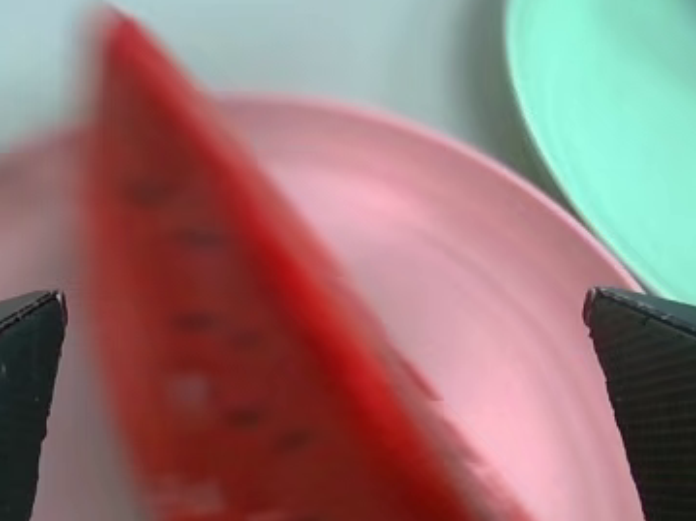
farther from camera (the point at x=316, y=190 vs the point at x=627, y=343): the point at x=316, y=190
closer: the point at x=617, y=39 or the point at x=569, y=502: the point at x=569, y=502
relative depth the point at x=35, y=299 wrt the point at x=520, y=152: -0.135m
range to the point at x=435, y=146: 0.200m
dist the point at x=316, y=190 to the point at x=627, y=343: 0.120m
